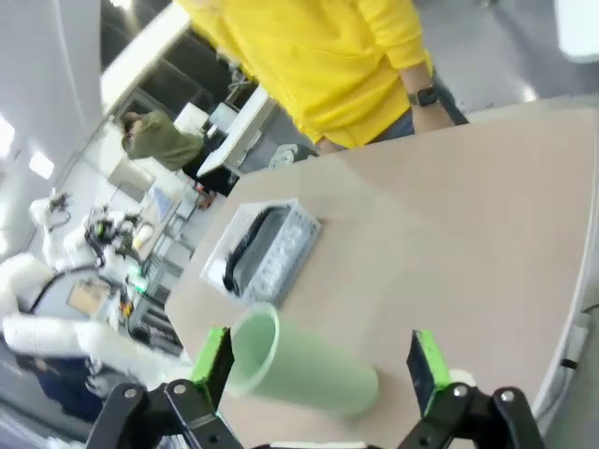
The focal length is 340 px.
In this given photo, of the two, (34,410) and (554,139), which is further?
(34,410)

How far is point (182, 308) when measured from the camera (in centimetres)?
99.3

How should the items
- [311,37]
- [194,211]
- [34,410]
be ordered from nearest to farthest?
[311,37], [34,410], [194,211]

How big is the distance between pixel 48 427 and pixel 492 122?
433.0 cm

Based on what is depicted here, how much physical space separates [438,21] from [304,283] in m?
3.27

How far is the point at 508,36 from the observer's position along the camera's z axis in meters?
1.77

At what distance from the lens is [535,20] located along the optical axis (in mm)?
1613

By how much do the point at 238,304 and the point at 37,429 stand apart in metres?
3.70

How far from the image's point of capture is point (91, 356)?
2.603 ft

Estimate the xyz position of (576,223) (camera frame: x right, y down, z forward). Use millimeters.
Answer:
(278, -9, 260)

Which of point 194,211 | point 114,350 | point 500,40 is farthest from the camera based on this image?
point 194,211

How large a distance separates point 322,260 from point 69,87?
11.626 ft

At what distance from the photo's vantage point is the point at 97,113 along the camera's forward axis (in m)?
4.09

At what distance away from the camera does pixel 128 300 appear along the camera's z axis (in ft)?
7.10

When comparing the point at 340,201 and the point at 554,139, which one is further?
the point at 340,201

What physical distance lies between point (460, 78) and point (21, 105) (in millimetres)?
3392

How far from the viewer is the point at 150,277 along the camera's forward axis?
7.143ft

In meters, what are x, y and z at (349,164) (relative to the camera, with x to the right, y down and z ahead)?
(0.103, -0.141, 0.686)

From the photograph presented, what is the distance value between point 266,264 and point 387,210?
22.7 cm

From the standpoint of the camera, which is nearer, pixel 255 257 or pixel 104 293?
pixel 255 257

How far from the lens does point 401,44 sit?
535 millimetres

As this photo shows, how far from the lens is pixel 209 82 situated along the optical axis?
5402 mm

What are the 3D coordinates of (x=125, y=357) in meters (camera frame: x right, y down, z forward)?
(-0.523, 0.378, 0.876)
